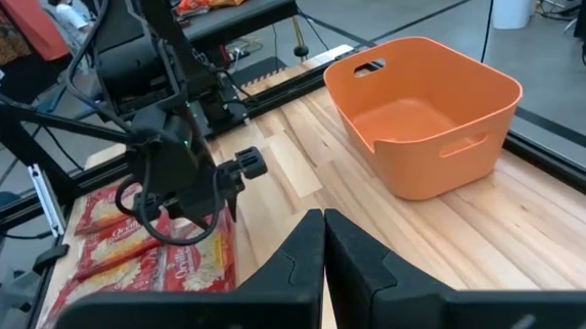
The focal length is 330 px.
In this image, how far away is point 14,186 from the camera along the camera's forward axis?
2784 millimetres

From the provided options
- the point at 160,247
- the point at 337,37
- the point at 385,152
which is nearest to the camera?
the point at 385,152

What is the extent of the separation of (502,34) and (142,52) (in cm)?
282.0

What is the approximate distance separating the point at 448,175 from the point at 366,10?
143.60 inches

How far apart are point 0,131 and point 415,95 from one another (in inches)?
29.96

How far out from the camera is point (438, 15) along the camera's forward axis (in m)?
2.97

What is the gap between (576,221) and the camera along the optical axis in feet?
1.19

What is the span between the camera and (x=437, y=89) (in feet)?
1.82

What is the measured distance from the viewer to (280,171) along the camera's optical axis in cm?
58.0

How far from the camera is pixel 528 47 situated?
2186 mm

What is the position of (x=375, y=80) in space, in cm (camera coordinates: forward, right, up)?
(59.8, 15.0, 15.3)

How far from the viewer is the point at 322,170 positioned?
0.55 metres

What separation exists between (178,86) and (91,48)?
0.311 feet

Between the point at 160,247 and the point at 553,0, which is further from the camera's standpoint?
the point at 553,0

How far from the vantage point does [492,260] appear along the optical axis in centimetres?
35.3

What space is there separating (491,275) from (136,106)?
1.295 ft

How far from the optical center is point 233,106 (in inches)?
29.87

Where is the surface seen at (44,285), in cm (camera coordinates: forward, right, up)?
(52.9, -40.1, -19.6)

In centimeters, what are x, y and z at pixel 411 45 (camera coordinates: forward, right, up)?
(56.2, 20.3, 20.3)

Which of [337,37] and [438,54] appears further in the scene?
[337,37]

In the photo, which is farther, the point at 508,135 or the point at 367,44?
the point at 367,44

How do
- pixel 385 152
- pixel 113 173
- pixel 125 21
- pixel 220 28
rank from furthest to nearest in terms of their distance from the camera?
pixel 220 28
pixel 113 173
pixel 385 152
pixel 125 21

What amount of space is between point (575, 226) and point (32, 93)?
16.612 ft
